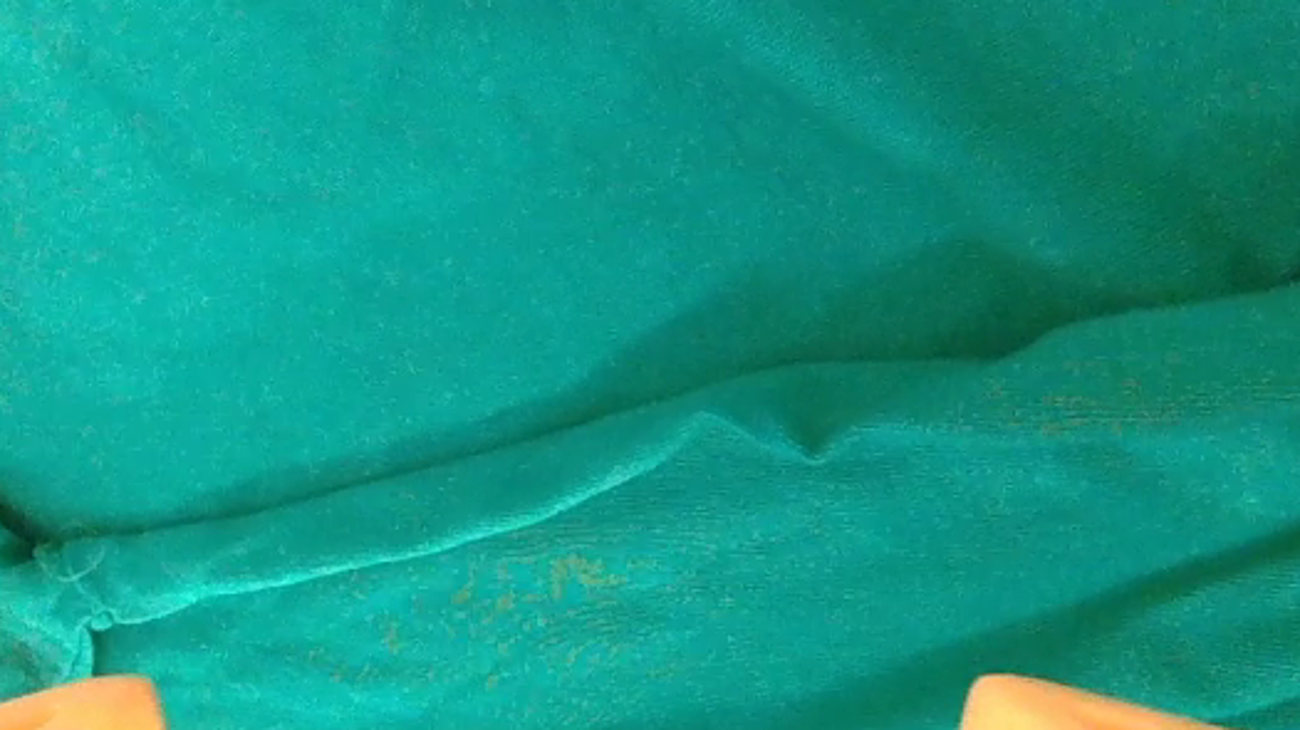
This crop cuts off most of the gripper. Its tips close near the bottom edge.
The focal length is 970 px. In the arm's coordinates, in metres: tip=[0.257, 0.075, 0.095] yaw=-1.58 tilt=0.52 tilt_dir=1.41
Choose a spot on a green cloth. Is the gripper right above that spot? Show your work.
Green cloth: pixel (555, 290)
Going straight down, the gripper lands at: (795, 421)
Error right in the image ~ -0.043 m
Error up in the image ~ 0.016 m
Image right, in the arm's axes = (cos(yaw), sin(yaw)) = (cos(-1.58), sin(-1.58)) = (-0.009, -1.000)
Image up, in the arm's axes = (-sin(yaw), cos(yaw)) = (1.000, -0.009)
Move = error right * image right + error up * image up = -0.043 * (-0.009, -1.000) + 0.016 * (1.000, -0.009) = (0.016, 0.043) m
Target = tip + move = (0.257, 0.075) + (0.016, 0.043) = (0.273, 0.118) m
Distance to move = sqrt(0.016**2 + 0.043**2) = 0.046 m
Lined up (within 0.02 m)? 0.046 >= 0.02, so no
